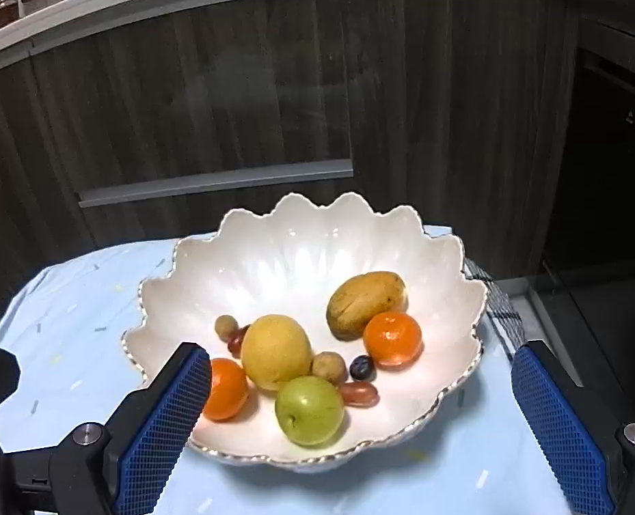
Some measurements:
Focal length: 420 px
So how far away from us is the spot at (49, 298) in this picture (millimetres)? 447 mm.
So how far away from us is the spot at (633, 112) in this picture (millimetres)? 440 mm.
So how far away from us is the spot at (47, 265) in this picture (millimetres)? 915 mm.
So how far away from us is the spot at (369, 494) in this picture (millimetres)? 255 mm.
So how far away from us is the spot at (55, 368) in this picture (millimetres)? 365 mm.
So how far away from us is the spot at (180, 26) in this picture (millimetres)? 590 mm.
